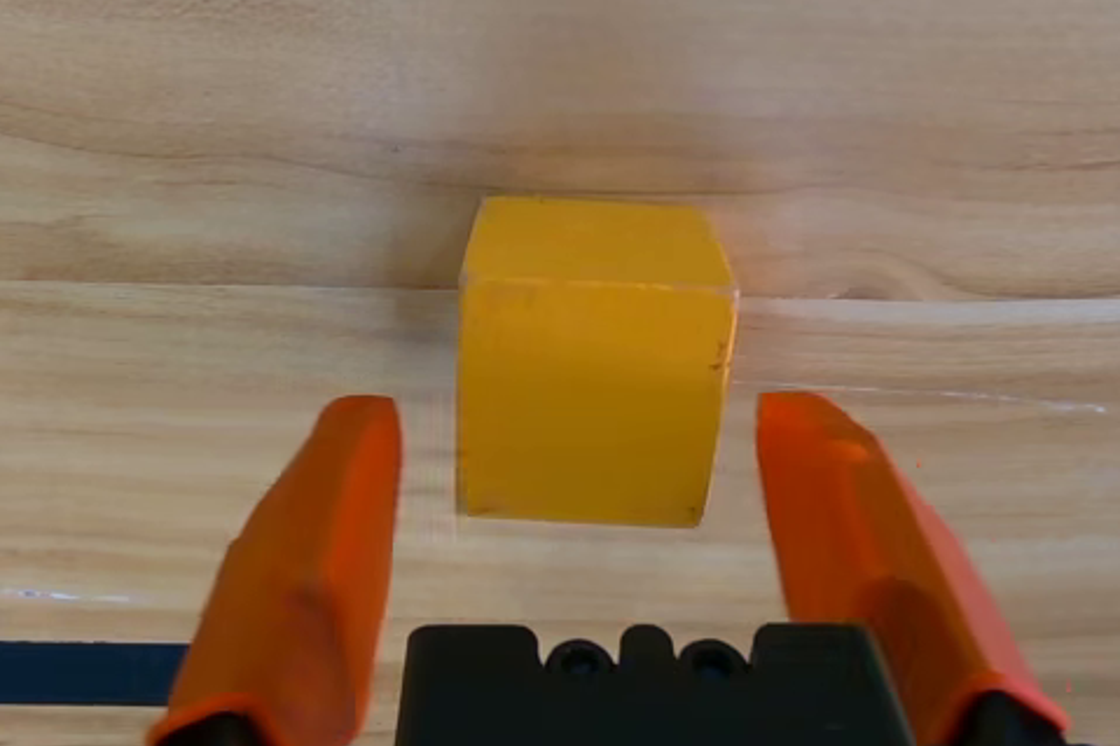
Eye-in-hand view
How wide do my fingers need to spread to hold the yellow cube at (597, 307) in centimetres? Just the number. -> 3.7
Estimate the camera's range to the yellow cube at (597, 307). I need it in centimetres. Just the number. -> 12.4
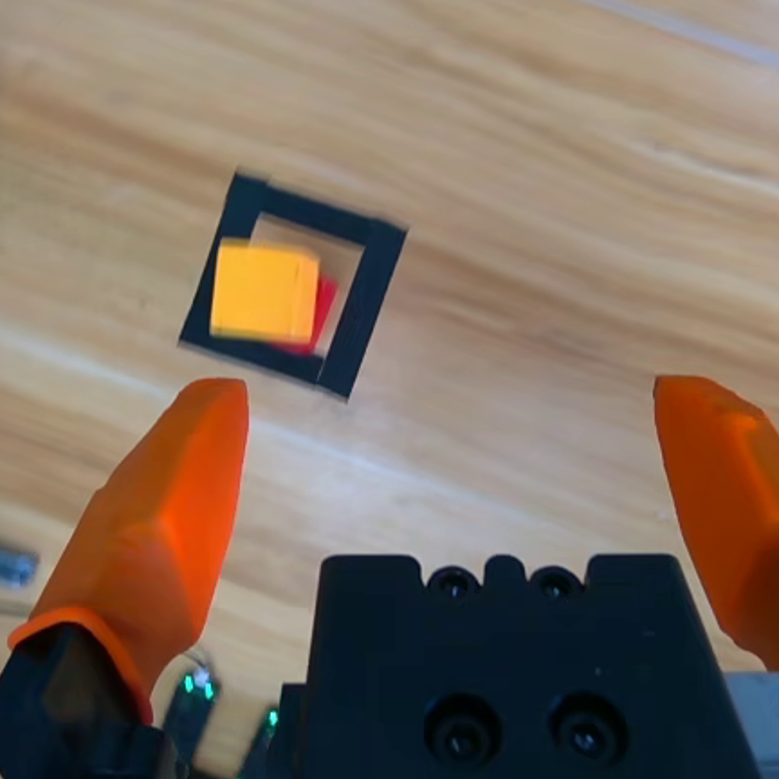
Estimate the camera's range to the yellow cube at (265, 284). I need it in centimetres. Just the number. -> 31.6
